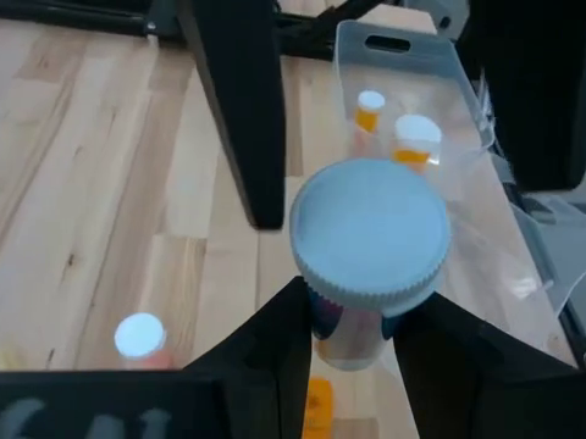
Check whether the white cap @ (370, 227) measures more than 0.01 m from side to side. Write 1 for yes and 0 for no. 1
